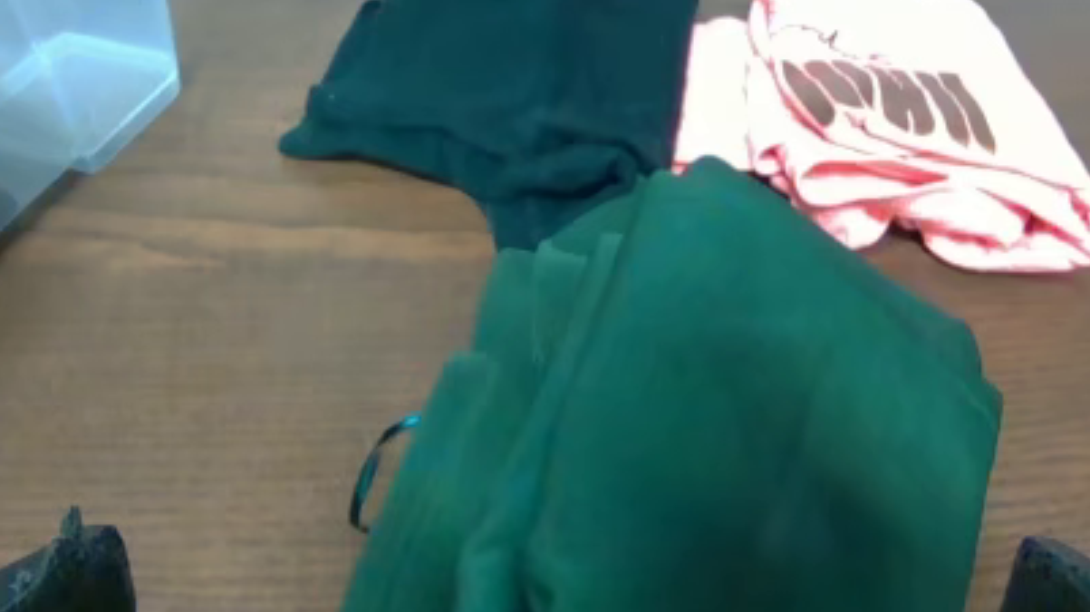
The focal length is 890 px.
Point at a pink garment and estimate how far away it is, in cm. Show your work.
Position in the image: (860, 96)
Endpoints: (688, 74), (1079, 157)
Size in pixels = √((1079 - 688)² + (157 - 74)²) = 400 px
True size ≈ 15.7 cm
Distance from the camera = focal length × true size / size in pixels = 890 × 15.7 / 400 = 34.9 cm
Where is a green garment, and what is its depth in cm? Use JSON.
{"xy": [661, 580], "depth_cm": 17.1}
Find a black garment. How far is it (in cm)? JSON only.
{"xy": [498, 91], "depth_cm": 36.3}
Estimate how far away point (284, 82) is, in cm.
39.6
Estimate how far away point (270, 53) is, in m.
0.412
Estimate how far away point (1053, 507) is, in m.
0.259
